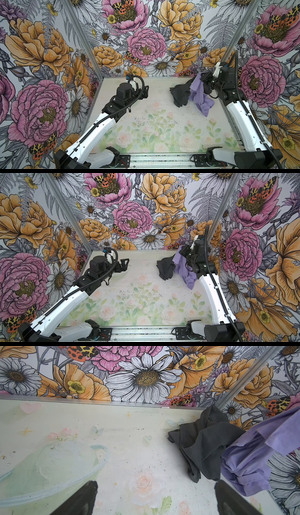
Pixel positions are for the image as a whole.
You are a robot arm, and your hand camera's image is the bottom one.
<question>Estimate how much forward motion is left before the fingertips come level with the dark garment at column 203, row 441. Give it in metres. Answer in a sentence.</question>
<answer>Ignoring sideways offset, the dark garment at column 203, row 441 is ahead of the fingertips along the approach axis by 0.304 m.</answer>
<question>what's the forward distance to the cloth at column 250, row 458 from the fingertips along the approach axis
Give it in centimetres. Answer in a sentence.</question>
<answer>Measured along the approach axis, the fingertips are short of the cloth at column 250, row 458 by 21.5 cm.</answer>
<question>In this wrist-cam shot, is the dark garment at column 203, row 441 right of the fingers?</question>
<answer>yes</answer>
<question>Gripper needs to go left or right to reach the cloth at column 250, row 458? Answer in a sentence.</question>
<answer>In this image, the cloth at column 250, row 458 sits on the gripper's right.</answer>
